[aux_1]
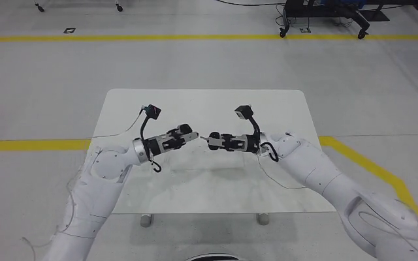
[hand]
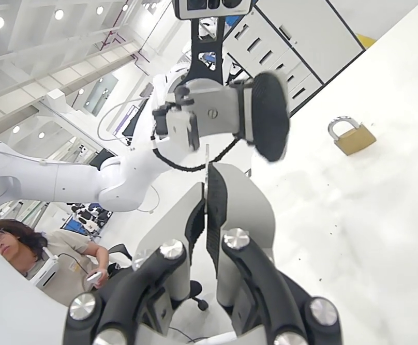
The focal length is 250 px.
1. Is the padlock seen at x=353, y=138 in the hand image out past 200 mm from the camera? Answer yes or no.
Yes
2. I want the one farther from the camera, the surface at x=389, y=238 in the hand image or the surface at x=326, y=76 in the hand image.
The surface at x=326, y=76 in the hand image
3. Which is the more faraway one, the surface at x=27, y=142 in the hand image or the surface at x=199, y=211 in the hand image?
The surface at x=27, y=142 in the hand image
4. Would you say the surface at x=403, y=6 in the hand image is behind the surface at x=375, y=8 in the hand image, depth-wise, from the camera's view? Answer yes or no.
No
